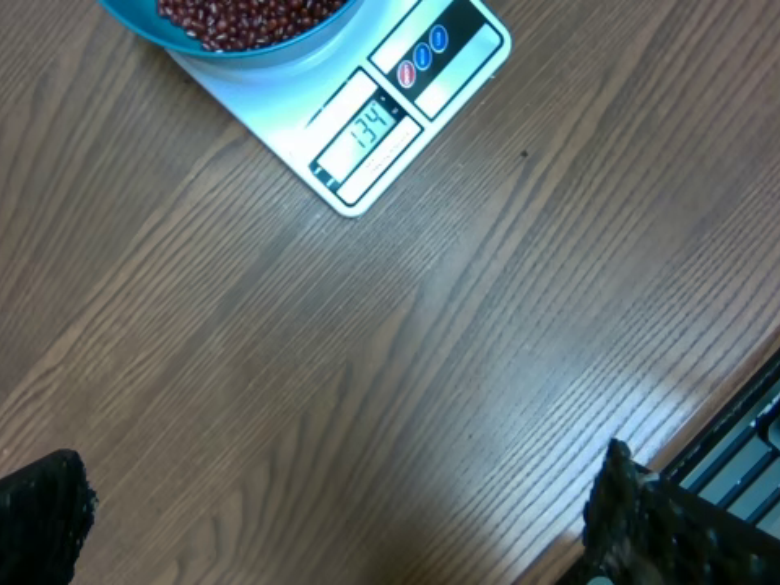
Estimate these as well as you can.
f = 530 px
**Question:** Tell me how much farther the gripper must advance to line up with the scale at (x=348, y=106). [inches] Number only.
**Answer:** 10.8

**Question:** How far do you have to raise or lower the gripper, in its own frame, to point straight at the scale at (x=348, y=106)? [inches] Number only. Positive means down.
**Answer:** -1.3

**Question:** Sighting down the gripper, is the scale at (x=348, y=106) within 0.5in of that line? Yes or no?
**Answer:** no

